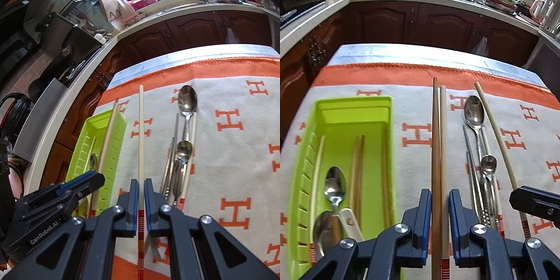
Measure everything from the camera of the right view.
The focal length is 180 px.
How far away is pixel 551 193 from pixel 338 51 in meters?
0.538

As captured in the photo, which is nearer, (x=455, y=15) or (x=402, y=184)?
(x=402, y=184)

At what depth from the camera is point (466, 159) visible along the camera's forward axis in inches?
9.91

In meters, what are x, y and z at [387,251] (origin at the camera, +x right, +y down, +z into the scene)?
(-0.015, 0.046, 0.063)

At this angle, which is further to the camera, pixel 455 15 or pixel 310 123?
pixel 455 15

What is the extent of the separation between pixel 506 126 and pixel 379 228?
11.04 inches

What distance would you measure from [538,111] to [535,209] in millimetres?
349

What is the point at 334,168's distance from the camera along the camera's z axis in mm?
200

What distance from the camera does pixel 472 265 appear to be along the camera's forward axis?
0.202 ft

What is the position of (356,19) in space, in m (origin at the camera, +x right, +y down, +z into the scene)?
(-0.343, -0.627, 0.722)

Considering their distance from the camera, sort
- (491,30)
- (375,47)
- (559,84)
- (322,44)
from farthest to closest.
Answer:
(491,30) > (559,84) > (322,44) > (375,47)

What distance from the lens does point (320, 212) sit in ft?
0.582

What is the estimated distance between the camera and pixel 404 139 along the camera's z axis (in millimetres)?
258

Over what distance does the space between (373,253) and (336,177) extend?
0.156 m

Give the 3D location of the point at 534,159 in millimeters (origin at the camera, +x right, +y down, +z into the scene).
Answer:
(206, 34, 270)

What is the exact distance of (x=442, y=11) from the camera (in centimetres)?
73.0

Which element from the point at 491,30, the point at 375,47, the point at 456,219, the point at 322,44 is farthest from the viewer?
the point at 491,30

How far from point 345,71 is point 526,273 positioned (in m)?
0.415

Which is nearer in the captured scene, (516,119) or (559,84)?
(516,119)

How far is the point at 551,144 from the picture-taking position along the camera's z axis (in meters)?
0.303

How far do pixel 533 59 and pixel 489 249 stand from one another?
1182mm

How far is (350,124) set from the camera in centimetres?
26.0

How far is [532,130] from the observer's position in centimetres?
31.6
